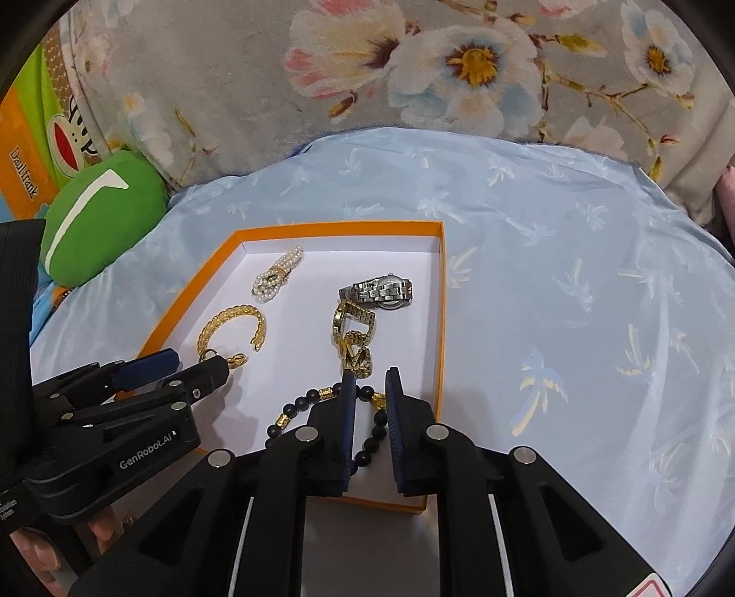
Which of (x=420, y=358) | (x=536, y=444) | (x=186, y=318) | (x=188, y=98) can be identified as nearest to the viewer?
(x=536, y=444)

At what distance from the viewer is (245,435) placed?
5.79 inches

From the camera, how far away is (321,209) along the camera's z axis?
0.320 metres

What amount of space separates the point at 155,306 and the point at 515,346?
0.346m

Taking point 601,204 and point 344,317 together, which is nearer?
point 344,317

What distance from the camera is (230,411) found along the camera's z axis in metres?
0.159

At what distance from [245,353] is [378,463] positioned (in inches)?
4.79

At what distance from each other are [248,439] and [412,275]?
169 mm

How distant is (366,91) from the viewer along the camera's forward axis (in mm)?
317

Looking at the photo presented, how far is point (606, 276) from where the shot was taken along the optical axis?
0.184m

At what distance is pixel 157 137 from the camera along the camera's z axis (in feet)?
1.192

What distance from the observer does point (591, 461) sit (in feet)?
0.337

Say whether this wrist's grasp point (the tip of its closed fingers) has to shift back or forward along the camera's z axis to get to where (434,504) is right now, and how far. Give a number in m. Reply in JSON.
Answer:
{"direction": "back", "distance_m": 0.019}

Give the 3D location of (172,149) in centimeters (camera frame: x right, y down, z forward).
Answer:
(-38.6, -31.3, 39.5)

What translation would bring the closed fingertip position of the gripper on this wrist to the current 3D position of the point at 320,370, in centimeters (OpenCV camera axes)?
(-3.2, 0.2, 4.6)

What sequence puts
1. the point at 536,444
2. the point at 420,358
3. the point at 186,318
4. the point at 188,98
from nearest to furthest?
the point at 536,444, the point at 420,358, the point at 186,318, the point at 188,98

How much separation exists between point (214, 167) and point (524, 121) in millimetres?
538

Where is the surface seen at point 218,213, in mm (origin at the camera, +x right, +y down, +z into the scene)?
(-216, -138, 352)

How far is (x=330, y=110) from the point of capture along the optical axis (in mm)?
351

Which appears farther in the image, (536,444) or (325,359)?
(325,359)

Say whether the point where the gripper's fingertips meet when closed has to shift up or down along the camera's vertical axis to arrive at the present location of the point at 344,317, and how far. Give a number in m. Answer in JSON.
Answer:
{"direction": "up", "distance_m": 0.031}

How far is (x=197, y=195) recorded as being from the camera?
1.351 feet

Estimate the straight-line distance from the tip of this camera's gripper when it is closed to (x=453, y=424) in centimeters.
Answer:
5.2

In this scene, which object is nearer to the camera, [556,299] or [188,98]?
[556,299]

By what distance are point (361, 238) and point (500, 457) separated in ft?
0.703

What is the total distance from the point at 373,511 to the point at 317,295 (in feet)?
0.530

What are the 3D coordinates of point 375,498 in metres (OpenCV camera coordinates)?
(0.003, 0.092, 0.117)
